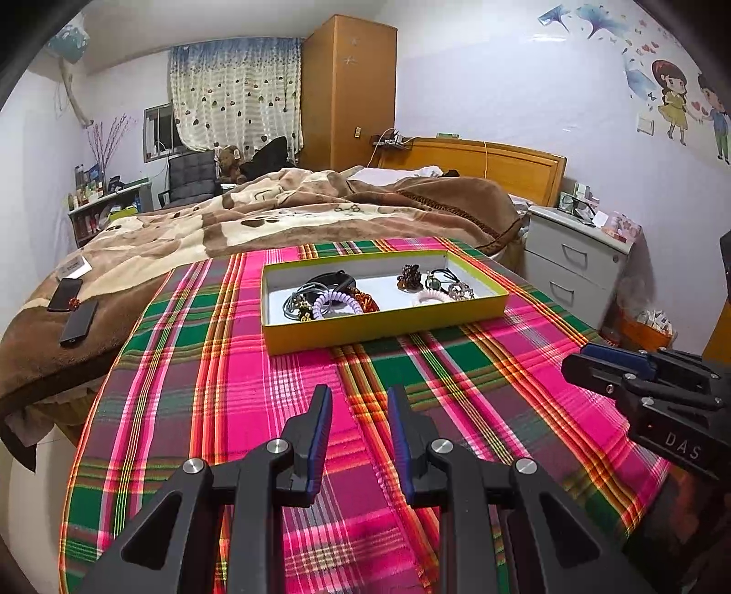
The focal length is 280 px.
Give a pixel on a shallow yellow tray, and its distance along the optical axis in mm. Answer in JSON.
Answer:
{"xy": [389, 327], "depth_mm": 274}

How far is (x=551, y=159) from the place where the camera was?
3.100 ft

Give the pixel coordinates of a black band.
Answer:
[327, 278]

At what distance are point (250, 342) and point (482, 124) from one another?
1.75m

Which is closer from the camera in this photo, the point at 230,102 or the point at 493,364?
the point at 493,364

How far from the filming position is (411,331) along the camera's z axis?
11.35 inches

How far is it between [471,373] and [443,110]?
1.95 meters

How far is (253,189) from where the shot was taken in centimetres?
128.0

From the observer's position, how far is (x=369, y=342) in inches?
10.89

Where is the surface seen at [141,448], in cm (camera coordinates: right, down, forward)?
(-16.9, 9.9, 14.8)

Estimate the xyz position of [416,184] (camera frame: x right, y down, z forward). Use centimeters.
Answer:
(23.1, -57.1, 108.0)

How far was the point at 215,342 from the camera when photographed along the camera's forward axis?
0.26m

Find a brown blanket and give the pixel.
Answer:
(273, 214)

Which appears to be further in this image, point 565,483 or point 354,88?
point 354,88

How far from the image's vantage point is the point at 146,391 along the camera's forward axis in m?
0.20

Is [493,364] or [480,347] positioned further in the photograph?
[480,347]

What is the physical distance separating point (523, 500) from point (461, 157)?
5.816 ft

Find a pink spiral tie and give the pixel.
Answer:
(432, 297)

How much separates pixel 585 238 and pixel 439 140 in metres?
1.24

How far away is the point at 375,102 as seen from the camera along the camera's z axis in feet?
5.70

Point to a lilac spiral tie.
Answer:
(338, 303)

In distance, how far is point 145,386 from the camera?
0.656 ft
